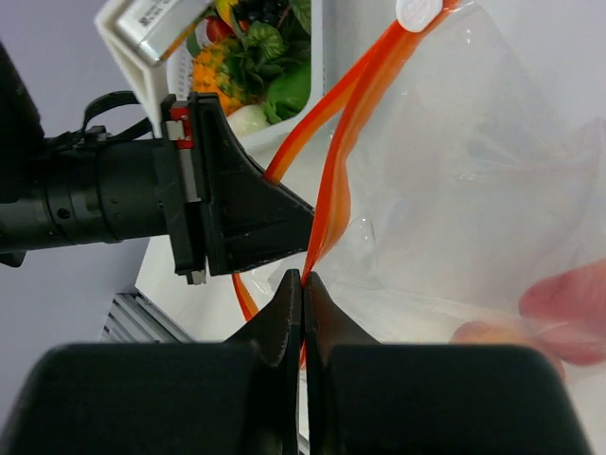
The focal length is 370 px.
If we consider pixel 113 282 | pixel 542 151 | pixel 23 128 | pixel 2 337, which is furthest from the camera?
pixel 113 282

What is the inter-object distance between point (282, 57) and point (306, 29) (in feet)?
0.149

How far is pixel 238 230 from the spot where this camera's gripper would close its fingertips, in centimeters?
8.8

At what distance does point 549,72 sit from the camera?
35.9cm

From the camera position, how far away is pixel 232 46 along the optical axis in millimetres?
486

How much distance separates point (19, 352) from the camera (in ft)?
2.082

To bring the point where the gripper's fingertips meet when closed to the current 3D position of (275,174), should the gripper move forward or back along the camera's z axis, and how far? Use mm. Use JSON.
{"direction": "forward", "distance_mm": 75}

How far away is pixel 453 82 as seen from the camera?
1.296 ft

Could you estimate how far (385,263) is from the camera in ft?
1.370

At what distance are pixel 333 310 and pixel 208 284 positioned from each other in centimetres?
51.9

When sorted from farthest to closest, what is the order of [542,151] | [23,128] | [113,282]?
1. [113,282]
2. [542,151]
3. [23,128]

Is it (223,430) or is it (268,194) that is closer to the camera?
(223,430)

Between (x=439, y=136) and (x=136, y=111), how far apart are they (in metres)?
0.513

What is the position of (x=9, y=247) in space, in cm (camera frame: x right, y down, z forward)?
(-15.8, 0.9, 19.5)

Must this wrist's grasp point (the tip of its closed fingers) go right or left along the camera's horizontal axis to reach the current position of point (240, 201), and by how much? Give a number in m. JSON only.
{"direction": "left", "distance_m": 0.037}

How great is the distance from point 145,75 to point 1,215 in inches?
4.02

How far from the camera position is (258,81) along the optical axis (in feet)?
1.587

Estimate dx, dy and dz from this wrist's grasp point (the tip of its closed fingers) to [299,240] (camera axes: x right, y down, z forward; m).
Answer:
(-0.003, -0.014, 0.091)

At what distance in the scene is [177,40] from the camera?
172 mm

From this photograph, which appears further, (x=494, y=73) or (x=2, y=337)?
(x=2, y=337)

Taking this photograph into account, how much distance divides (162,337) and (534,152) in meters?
0.607

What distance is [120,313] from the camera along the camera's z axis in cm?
71.9

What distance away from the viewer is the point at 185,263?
201mm

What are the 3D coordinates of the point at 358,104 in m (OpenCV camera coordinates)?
(0.021, -0.051, 0.149)

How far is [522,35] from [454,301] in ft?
0.928

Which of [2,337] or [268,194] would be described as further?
[2,337]

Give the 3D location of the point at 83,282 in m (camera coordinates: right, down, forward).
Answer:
(-0.413, 0.095, 0.680)
